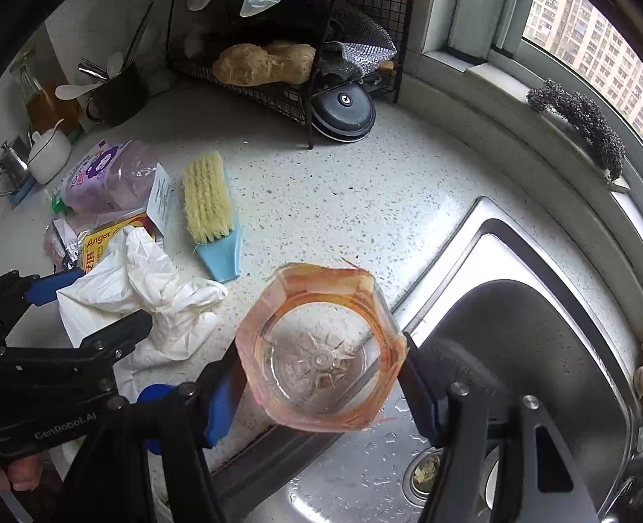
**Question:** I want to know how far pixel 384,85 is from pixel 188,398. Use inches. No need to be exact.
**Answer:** 13 inches

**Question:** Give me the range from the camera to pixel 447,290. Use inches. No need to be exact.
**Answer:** 6 inches

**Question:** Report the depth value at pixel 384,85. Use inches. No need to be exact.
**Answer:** 10 inches

